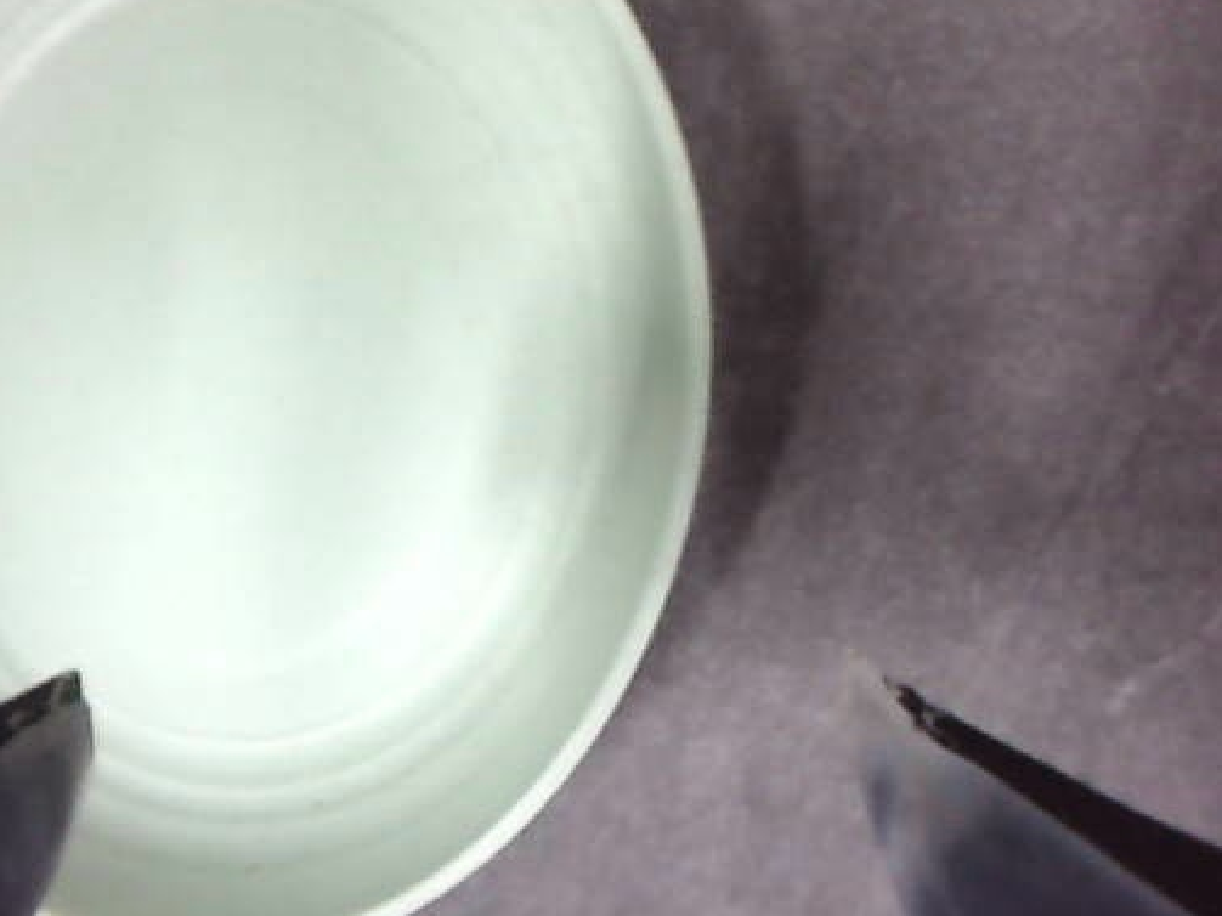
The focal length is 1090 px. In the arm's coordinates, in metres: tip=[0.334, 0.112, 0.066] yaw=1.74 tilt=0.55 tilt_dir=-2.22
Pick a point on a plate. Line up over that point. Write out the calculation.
Plate: at (219, 275)
Going straight down, the gripper lands at: (565, 666)
Error right in the image ≈ -0.068 m
Error up in the image ≈ 0.065 m
Image right, in the arm's axes = (cos(yaw), sin(yaw)) = (cos(1.74), sin(1.74)) = (-0.168, 0.986)
Image up, in the arm's axes = (-sin(yaw), cos(yaw)) = (-0.986, -0.168)
Move = error right × image right + error up × image up = -0.068 × (-0.168, 0.986) + 0.065 × (-0.986, -0.168) = (-0.053, -0.078) m
Goal = tip + move = (0.334, 0.112) + (-0.053, -0.078) = (0.281, 0.034) m
Distance to move = √((-0.053)² + (-0.078)²) = 0.094 m
Lined up already (within 0.02 m)? 0.094 ≥ 0.02, so no
